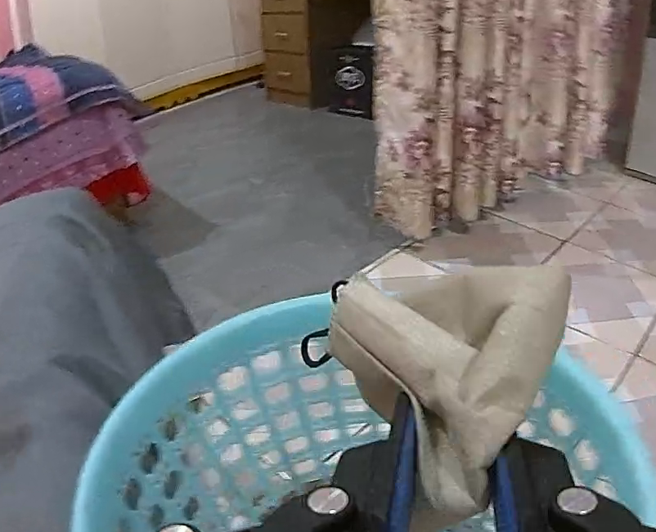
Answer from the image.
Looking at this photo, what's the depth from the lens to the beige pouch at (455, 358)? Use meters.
0.105
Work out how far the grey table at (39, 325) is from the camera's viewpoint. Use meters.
0.316
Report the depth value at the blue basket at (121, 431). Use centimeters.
22.9
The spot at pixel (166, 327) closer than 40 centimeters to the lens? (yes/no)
no
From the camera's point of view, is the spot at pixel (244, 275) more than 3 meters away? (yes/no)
no
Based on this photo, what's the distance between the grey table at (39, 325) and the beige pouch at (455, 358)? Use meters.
0.317
